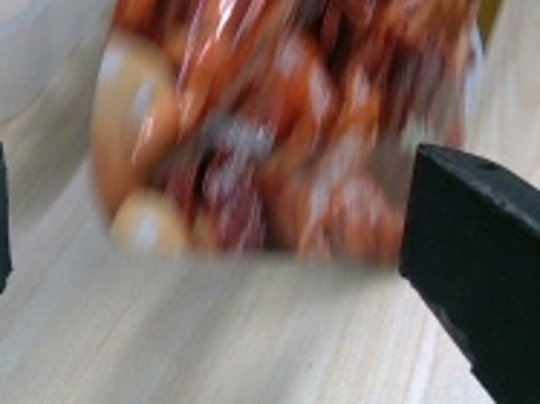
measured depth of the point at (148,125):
0.123 m
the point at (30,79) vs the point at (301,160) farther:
the point at (30,79)
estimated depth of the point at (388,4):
0.147 m
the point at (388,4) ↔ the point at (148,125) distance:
0.064 m
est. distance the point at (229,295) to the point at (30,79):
0.092 m
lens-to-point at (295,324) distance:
0.190 m
